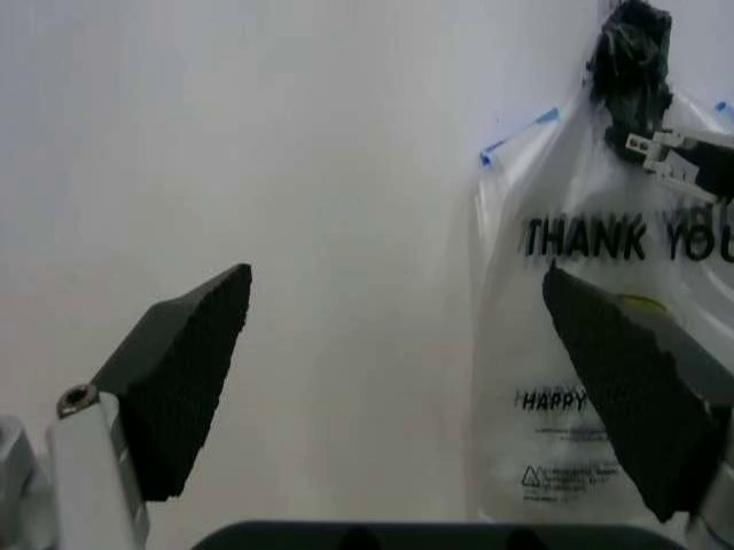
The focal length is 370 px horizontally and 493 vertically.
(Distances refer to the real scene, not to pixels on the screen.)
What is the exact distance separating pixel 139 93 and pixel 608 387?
464 mm

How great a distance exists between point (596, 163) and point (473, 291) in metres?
0.164

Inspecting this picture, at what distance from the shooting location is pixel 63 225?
41.4 centimetres

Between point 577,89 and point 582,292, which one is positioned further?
point 577,89

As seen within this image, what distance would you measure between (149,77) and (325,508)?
42.8cm

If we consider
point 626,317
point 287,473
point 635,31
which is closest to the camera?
point 626,317

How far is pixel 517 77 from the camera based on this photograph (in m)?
0.410

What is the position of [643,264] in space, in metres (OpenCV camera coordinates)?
(0.302, -0.010, 0.400)

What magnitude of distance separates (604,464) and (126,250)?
567mm

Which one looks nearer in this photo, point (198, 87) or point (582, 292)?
point (582, 292)

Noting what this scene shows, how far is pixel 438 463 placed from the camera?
1.526 feet

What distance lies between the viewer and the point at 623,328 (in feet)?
0.295

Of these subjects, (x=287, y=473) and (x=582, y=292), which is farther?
(x=287, y=473)

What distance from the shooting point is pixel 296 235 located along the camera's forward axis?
42.4cm

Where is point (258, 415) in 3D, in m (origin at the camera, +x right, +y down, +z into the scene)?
(-0.129, 0.127, 0.450)

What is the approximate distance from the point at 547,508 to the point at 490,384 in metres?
0.120

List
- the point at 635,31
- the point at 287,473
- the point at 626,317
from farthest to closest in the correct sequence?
the point at 287,473, the point at 635,31, the point at 626,317

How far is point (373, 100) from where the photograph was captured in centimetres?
40.8

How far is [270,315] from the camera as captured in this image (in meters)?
0.435

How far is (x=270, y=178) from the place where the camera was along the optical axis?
41.5 cm

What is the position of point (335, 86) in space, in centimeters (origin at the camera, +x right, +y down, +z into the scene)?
(-3.2, -15.5, 40.5)

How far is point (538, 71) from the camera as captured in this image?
410 mm

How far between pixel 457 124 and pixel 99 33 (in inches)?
15.35
